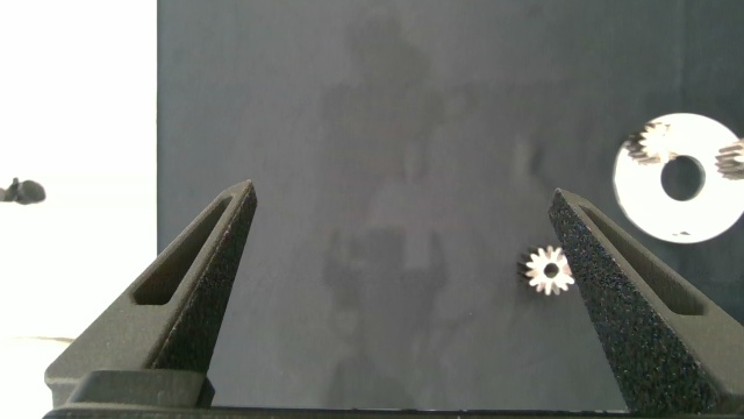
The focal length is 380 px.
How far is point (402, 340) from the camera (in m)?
0.422
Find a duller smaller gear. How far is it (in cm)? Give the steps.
Pixel: (646, 144)
Endpoints: (645, 124), (652, 163)
Size in the image = √((652 − 645)² + (163 − 124)²) = 40 px
Real size ≈ 4.3 cm
Depth = focal length × real size / size in the image = 380 × 4.3 / 40 = 40.9 cm
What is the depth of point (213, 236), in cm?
9.6
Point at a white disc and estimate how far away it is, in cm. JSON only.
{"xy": [680, 221], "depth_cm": 40.6}
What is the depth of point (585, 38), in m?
0.422
